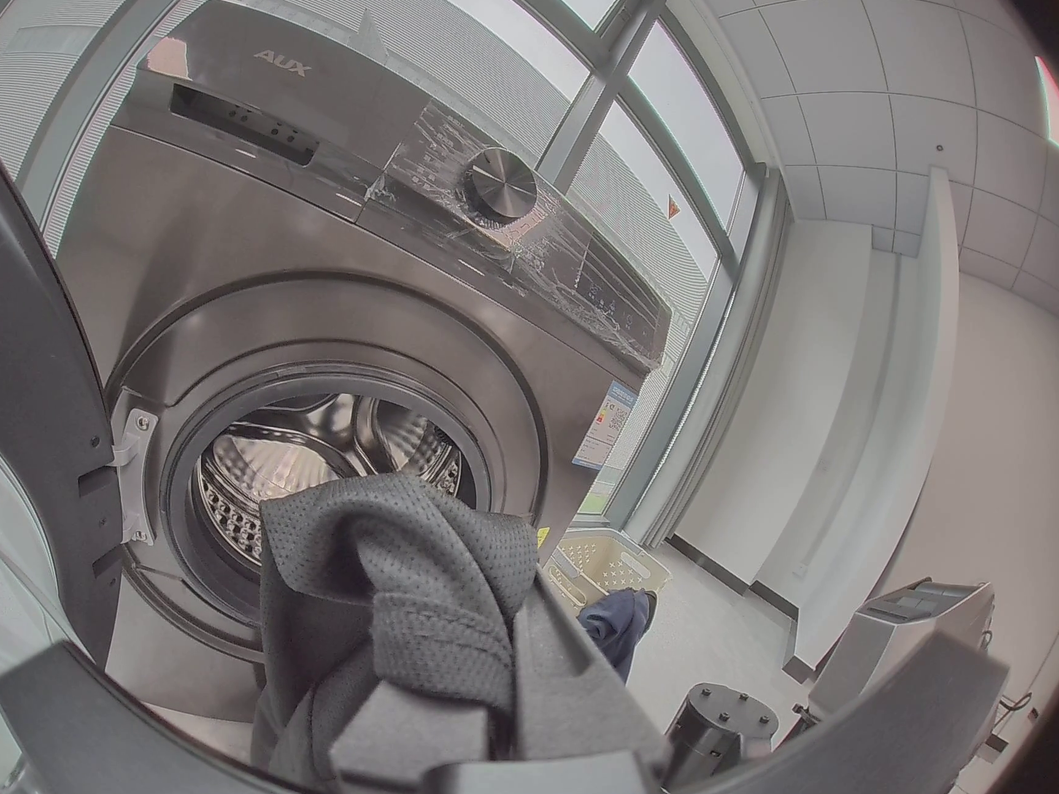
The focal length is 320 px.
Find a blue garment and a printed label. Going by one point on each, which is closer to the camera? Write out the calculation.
Blue garment: pixel (614, 621), depth ~ 50.5 cm
Printed label: pixel (618, 405), depth ~ 38.7 cm
Compare the depths: 38.7 < 50.5
Answer: printed label
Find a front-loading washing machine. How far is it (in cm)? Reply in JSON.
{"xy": [316, 280], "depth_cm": 20.1}
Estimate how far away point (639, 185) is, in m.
1.239
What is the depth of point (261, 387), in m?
0.201
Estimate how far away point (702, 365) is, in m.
1.796
